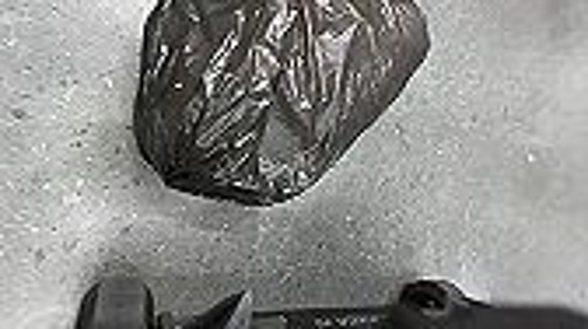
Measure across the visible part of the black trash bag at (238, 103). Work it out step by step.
Physical size ≈ 29.7 cm
Opposite edges: (138, 103), (390, 103)
Size in pixels = 390 - 138 = 252 px
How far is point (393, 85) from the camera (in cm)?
40.6
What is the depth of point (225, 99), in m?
0.301
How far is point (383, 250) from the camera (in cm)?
66.8
